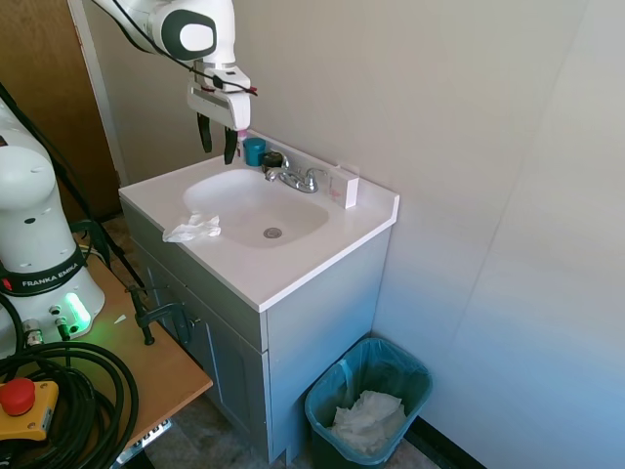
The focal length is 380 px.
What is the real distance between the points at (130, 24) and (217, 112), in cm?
22.1
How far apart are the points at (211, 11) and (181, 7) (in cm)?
6.3
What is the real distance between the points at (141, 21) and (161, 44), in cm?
6.3
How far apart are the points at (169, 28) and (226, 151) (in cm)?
27.5
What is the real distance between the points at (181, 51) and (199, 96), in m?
0.17
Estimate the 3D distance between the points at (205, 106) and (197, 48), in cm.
16.4
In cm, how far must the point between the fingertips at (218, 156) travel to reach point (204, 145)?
4.6
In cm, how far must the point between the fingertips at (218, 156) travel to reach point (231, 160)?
4.8
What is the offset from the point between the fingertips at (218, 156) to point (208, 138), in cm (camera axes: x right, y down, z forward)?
-2.5, -4.6, 0.4
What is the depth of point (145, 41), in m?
0.73
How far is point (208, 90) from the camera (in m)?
0.82
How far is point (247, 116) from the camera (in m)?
0.82
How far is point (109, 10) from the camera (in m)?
0.70
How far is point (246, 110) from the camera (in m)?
0.81
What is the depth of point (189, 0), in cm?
70.1
